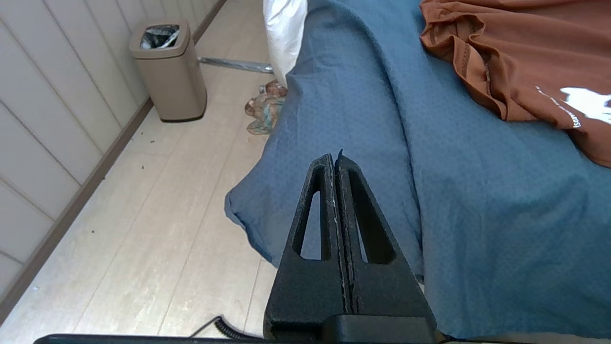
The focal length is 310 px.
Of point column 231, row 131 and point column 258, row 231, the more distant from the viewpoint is point column 231, row 131.
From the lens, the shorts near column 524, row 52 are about 40.9 cm away.
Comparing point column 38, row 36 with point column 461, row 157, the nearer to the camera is point column 461, row 157.
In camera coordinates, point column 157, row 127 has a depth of 116.8 cm.
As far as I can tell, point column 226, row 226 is 92.8 cm from the camera.
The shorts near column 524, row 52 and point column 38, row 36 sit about 102.8 cm from each other.
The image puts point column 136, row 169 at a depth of 104.8 cm.
